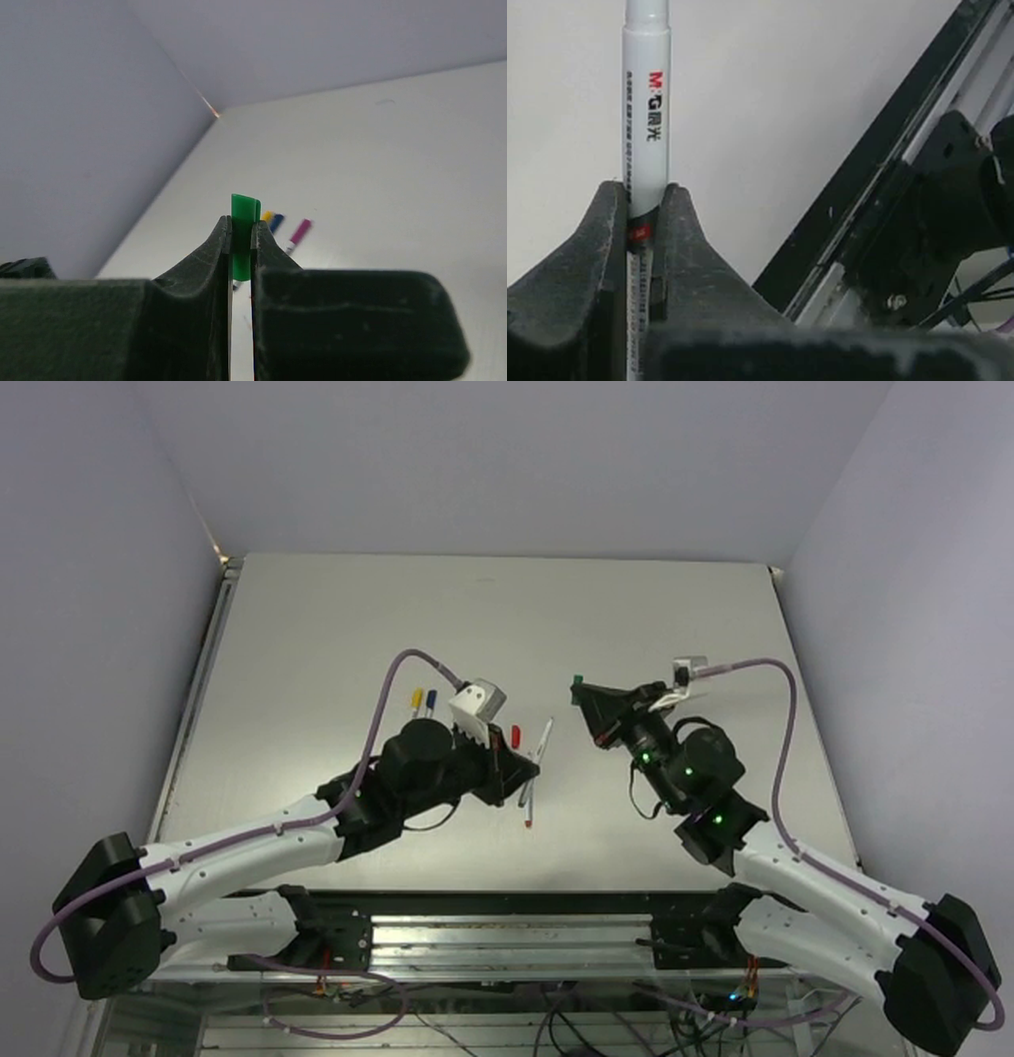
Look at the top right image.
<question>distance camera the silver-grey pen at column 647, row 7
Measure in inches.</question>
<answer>approximately 4.6 in</answer>
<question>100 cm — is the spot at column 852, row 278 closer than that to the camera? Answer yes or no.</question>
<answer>yes</answer>
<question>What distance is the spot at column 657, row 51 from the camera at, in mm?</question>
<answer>approximately 120 mm</answer>
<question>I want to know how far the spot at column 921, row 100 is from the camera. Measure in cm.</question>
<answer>approximately 54.4 cm</answer>
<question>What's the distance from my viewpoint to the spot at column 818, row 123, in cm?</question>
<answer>approximately 46.5 cm</answer>
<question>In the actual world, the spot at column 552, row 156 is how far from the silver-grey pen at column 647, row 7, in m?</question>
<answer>approximately 0.240 m</answer>
